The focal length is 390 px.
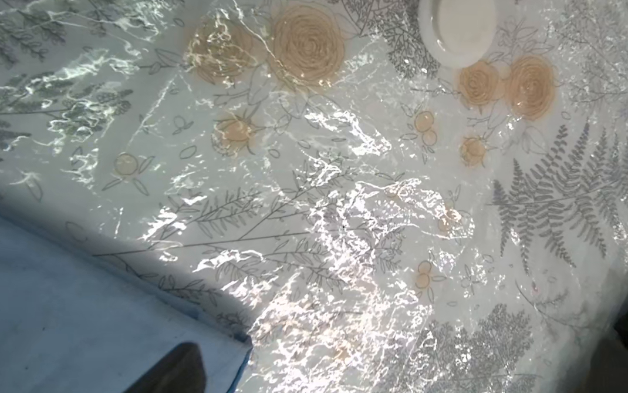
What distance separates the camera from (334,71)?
8.24 inches

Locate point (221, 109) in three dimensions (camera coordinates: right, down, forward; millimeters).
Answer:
(-44, -41, 204)

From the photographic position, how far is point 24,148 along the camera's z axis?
194mm

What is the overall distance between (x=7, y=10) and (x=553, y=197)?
0.31m

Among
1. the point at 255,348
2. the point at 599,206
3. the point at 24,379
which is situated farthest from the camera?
the point at 599,206

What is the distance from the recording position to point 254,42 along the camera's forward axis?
0.20 metres

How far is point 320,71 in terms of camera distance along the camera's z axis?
0.21 m

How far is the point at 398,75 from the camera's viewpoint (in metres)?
0.22

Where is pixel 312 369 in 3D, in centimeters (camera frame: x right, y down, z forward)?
(0.2, 9.0, 24.5)

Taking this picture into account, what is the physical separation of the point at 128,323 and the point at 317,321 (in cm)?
9.2

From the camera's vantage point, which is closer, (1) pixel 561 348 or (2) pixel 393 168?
(2) pixel 393 168

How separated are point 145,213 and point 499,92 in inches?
8.20

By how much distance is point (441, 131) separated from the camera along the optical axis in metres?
0.23

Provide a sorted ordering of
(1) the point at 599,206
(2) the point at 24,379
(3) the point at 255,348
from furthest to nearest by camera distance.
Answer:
1. (1) the point at 599,206
2. (3) the point at 255,348
3. (2) the point at 24,379

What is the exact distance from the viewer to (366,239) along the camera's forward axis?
0.23 m

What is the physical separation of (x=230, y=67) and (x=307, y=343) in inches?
5.82

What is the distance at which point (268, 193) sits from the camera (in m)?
0.22

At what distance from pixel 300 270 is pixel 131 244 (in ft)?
0.27

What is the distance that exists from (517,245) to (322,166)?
14.8 cm

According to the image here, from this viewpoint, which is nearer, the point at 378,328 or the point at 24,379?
the point at 24,379

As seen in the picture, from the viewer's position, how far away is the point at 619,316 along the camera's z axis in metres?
0.29

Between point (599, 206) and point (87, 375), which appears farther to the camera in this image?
point (599, 206)

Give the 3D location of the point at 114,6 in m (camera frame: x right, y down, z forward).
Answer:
(-0.087, -0.080, 0.185)
